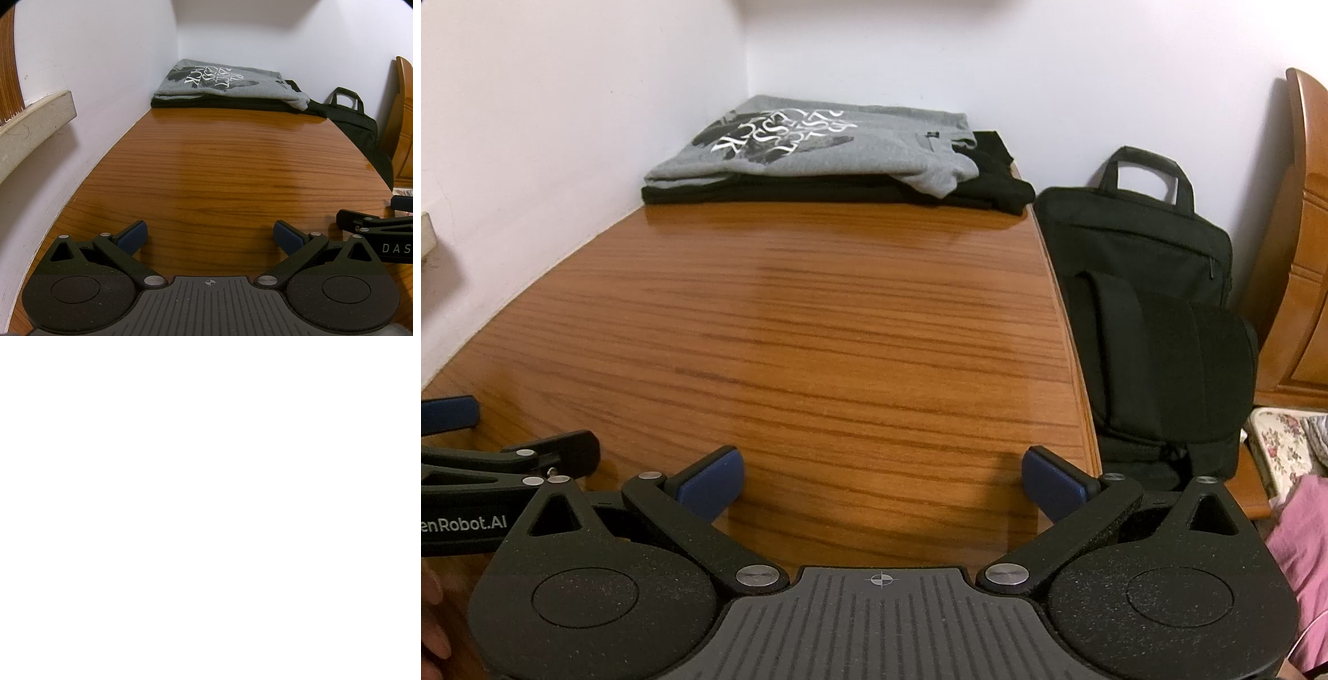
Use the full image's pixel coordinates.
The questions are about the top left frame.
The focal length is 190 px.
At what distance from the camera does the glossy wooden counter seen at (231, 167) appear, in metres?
0.210 m.

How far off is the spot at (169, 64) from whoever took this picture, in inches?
17.7 in.

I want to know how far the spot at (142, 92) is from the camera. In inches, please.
12.5 in.

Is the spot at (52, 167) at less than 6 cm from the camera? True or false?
False.

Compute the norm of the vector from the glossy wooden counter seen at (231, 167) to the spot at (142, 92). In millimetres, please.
234 mm.

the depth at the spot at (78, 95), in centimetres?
16.2 cm.

